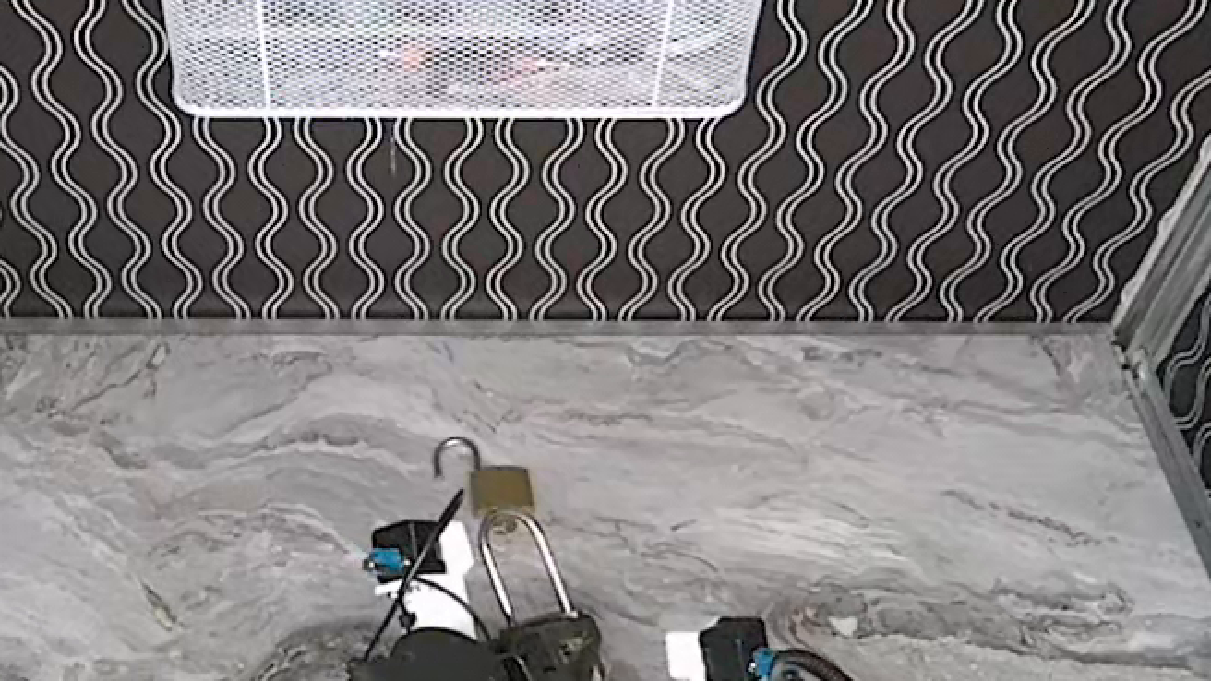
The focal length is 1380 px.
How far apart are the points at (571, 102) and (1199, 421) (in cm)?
67.0
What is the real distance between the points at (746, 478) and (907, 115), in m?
0.317
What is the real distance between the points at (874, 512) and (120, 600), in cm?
60.1
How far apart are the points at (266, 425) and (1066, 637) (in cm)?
64.6
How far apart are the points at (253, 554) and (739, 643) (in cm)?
47.3
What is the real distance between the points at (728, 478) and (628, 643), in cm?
18.6
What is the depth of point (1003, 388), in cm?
119.1
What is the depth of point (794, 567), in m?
1.077
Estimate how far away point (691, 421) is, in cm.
117.0
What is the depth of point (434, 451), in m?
1.141
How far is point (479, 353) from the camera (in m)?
1.218
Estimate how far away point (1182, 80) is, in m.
1.078
